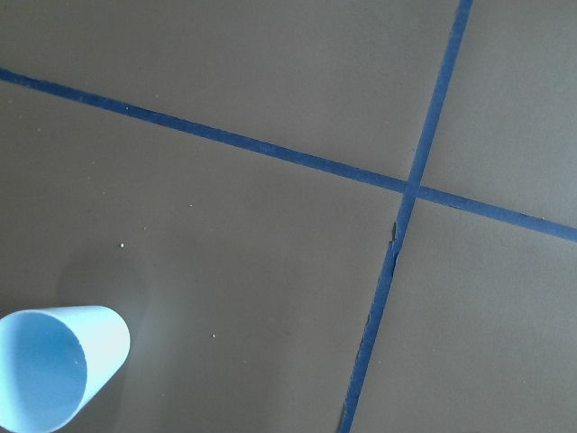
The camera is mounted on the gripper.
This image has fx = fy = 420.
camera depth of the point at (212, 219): 33.9 centimetres.
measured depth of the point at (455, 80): 33.3 centimetres.
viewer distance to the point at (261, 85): 34.1 centimetres.
